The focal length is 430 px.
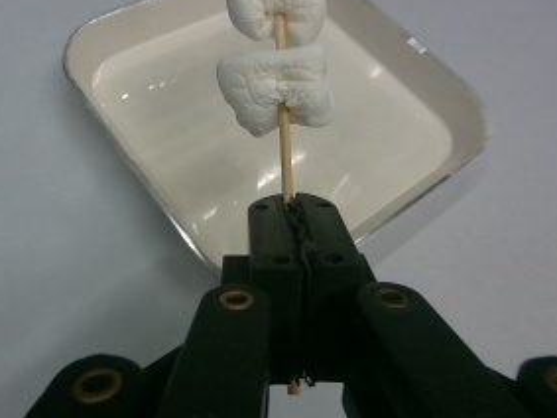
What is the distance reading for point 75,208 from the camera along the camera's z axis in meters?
0.166

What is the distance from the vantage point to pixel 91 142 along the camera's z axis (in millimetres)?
181

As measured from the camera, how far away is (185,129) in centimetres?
19.1

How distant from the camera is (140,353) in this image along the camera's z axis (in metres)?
0.144

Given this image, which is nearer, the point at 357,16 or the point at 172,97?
the point at 172,97

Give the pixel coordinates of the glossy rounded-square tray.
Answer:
(126, 148)

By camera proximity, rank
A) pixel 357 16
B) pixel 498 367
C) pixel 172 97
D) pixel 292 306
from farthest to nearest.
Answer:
pixel 357 16, pixel 172 97, pixel 498 367, pixel 292 306

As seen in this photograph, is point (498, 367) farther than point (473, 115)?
No

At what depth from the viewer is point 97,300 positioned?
15.0 cm

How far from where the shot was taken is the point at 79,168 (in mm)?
174

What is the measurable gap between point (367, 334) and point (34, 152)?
0.539 ft

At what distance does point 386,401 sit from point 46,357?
0.122 m

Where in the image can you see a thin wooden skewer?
(284, 162)

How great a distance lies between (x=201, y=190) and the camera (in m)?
0.178

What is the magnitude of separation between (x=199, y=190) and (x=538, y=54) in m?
0.220

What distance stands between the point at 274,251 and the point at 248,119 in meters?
0.033

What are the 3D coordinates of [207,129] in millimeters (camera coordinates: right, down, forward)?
(-32, -36, 193)

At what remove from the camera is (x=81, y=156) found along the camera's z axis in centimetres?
17.7

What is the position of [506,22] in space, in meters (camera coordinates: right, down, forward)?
(0.139, -0.114, 0.272)
